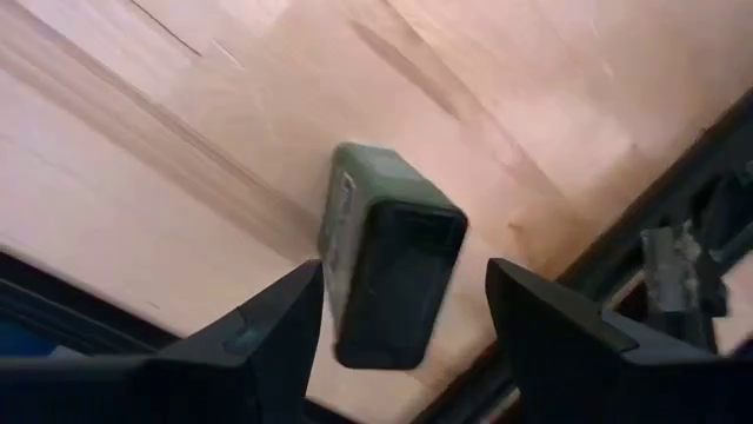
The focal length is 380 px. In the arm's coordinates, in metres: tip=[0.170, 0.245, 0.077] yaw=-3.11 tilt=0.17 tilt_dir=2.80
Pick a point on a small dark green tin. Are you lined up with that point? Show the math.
Small dark green tin: at (388, 252)
Where the gripper would land: (401, 254)
Error right in the picture ~ -0.004 m
Error up in the picture ~ 0.001 m
Picture right, in the arm's axes = (cos(yaw), sin(yaw)) = (cos(-3.11), sin(-3.11)) = (-1.000, -0.032)
Picture up, in the arm's axes = (-sin(yaw), cos(yaw)) = (0.032, -1.000)
Move = error right * picture right + error up * picture up = -0.004 * (-1.000, -0.032) + 0.001 * (0.032, -1.000) = (0.004, -0.001) m
Goal = tip + move = (0.170, 0.245) + (0.004, -0.001) = (0.174, 0.244) m
Distance to move = sqrt(0.004**2 + (-0.001)**2) = 0.004 m
Lined up (within 0.02 m)? 0.004 < 0.02, so yes
